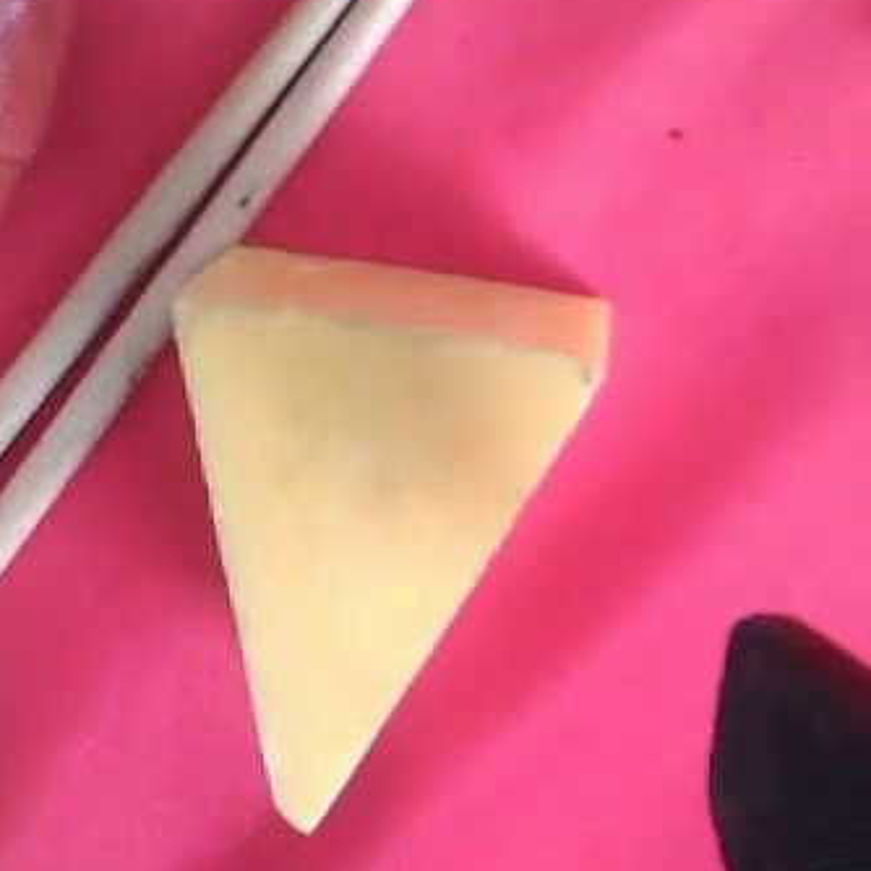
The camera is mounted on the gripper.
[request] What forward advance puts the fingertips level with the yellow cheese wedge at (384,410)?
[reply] Roughly 33 mm
